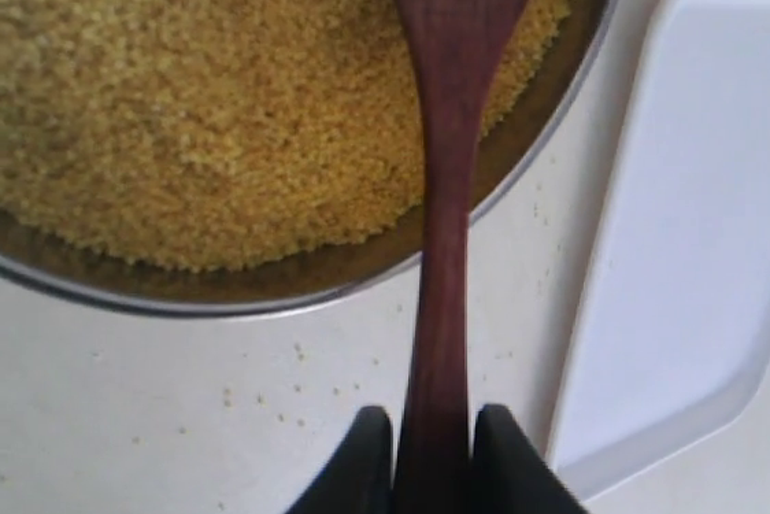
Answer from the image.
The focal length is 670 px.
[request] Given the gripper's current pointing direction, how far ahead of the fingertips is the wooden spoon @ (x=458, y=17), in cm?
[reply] 1.2 cm.
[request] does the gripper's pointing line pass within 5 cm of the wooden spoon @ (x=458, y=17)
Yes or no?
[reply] No.
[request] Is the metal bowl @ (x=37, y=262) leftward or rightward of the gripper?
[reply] Left.
